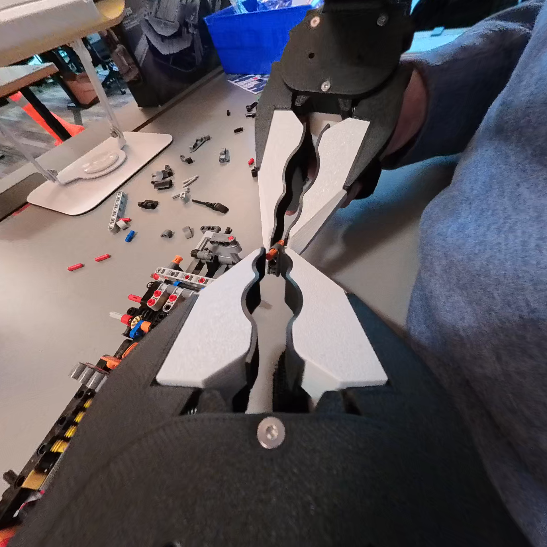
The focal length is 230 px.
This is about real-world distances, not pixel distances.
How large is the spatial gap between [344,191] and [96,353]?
0.241 meters

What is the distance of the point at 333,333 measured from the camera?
0.077 metres

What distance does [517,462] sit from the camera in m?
0.094

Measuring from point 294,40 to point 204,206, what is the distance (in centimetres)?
19.3

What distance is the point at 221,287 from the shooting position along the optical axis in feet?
0.323

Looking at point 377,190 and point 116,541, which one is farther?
point 377,190

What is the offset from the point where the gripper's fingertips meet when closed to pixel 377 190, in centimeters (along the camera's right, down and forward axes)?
(11.8, -7.9, 10.9)

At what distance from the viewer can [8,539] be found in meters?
0.124

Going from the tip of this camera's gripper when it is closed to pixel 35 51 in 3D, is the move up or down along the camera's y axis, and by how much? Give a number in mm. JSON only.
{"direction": "up", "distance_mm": 247}

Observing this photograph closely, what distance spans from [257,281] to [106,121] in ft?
2.249

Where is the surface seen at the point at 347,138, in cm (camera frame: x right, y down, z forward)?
(4.5, -8.2, 13.9)

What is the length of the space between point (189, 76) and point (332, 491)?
79.3 centimetres

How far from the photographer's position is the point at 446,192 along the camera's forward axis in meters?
0.158

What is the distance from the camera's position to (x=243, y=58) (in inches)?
21.12

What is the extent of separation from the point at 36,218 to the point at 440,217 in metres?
0.510

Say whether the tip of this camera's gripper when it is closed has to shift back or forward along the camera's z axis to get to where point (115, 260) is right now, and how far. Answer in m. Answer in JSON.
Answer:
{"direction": "forward", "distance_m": 0.114}

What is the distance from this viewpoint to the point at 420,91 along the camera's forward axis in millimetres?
170

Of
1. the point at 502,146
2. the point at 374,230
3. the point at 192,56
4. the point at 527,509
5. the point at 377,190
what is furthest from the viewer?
the point at 192,56

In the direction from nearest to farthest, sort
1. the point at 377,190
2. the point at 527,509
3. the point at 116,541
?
the point at 116,541 → the point at 527,509 → the point at 377,190

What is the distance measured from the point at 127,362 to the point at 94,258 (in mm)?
271

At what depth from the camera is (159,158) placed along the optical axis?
392mm

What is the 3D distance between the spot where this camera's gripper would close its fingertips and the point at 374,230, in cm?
12.9

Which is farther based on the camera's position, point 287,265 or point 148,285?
point 148,285

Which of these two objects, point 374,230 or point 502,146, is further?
point 374,230

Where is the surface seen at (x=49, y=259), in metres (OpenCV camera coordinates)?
(-0.280, -0.018, 0.287)

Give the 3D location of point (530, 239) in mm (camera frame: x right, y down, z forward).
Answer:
(97, -13, 87)

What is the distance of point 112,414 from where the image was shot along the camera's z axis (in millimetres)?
56
